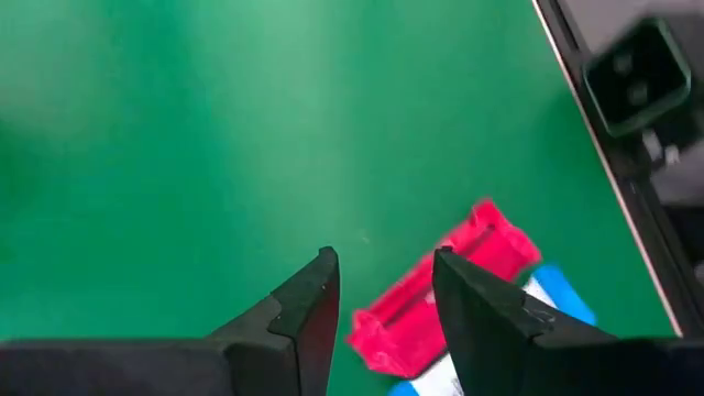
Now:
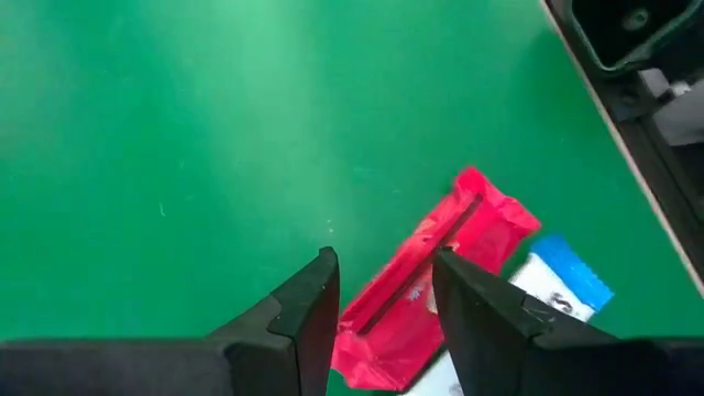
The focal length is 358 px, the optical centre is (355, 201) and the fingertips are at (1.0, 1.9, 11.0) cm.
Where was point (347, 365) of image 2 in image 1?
[371, 352]
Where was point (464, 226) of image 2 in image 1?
[478, 250]
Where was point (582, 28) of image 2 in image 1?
[594, 93]
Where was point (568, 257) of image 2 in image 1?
[561, 285]
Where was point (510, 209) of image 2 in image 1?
[517, 239]
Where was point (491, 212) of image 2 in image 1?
[501, 240]
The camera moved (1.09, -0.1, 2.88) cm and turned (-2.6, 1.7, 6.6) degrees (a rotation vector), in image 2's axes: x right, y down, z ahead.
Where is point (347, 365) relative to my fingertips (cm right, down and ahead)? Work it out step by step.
Match in image 1: (371, 352)
Lens distortion: small
Corrected for the turn = (371, 352) rotated by (2.6, -1.7, -6.6) degrees = (376, 331)
Shift in y = 331 - 365 = -34 px
Pixels from centre = 331 - 201 = 130 px
Depth = (focal length * move down - pixels from centre * move ahead) / shift = (358 * (-0.1) - 130 * 2.88) / (-34) = (-35.8 - 374.4) / (-34) = -410.2 / (-34) = 12.1 cm
Right of the camera = (x - centre x) * depth / focal length = (347 - 355) * 12.1 / 358 = -0.3 cm
Down from the camera = (y - centre y) * depth / focal length = (365 - 201) * 12.1 / 358 = 5.5 cm
From the fingertips = (right, down, depth) - fingertips = (-0.3, 5.5, 12.1) - (1.0, 1.9, 11.0) = (-1.3, 3.6, 1.1) cm
Would the fingertips close on that exact spot? no
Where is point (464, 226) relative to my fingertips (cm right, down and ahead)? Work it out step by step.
Match in image 1: (478, 250)
Lens distortion: small
Corrected for the turn = (478, 250) rotated by (2.6, -1.7, -6.6) degrees = (470, 220)
Shift in x = 470 - 464 = 6 px, too small to triangulate
Estimated depth ≈ 13.6 cm
Right of the camera = (x - centre x) * depth / focal length = (464 - 355) * 13.6 / 358 = 4.1 cm
Down from the camera = (y - centre y) * depth / focal length = (226 - 201) * 13.6 / 358 = 0.9 cm
From the fingertips = (right, down, depth) - fingertips = (4.1, 0.9, 13.6) - (1.0, 1.9, 11.0) = (3.1, -1.0, 2.6) cm
Would the fingertips close on that exact spot? no
